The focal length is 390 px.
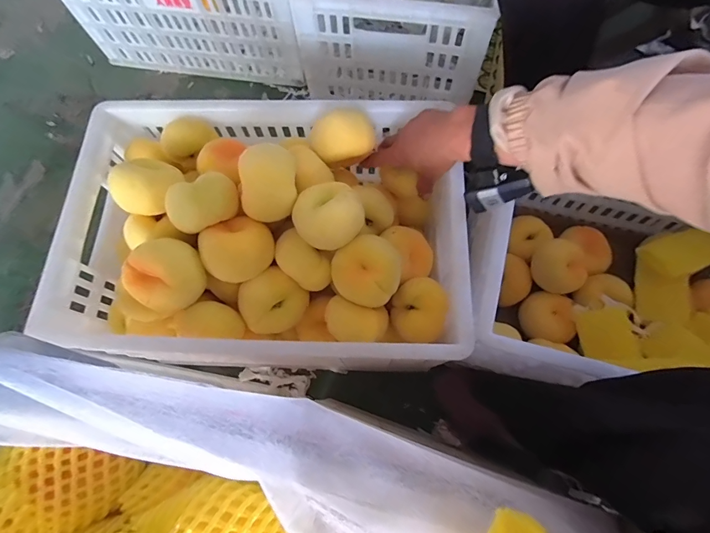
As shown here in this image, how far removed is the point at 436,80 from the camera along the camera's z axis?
26.27 inches

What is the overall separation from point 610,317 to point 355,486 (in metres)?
0.501

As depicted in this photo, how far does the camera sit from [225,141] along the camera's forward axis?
478 mm

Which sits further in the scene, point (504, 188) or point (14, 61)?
point (14, 61)

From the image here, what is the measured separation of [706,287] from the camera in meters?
0.581

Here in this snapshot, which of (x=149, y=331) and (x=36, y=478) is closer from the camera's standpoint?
(x=36, y=478)

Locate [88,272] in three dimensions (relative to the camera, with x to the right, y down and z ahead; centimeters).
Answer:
(-32.8, 0.7, 47.5)

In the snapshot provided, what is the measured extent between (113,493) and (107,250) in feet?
1.079

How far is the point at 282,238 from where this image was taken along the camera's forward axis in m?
0.447

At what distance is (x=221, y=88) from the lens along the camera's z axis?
850 millimetres

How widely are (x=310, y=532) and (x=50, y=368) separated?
0.548 feet

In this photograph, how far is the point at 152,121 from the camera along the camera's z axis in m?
0.513

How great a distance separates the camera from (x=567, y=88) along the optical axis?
1.010 feet

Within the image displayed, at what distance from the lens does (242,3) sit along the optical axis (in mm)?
658

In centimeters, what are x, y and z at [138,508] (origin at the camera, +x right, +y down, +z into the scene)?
(-14.3, 15.9, 25.5)

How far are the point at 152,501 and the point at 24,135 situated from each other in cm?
86.2

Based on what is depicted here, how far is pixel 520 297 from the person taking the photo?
0.607 m

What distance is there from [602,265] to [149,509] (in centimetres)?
64.3

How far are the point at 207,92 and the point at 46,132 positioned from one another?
0.328m

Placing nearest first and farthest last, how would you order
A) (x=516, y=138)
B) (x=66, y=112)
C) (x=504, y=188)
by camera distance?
1. (x=516, y=138)
2. (x=504, y=188)
3. (x=66, y=112)

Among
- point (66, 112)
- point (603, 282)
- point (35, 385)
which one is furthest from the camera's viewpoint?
point (66, 112)

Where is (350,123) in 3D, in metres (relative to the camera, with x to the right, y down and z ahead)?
(-0.005, -0.167, 0.452)

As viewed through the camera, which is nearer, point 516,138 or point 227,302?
point 516,138
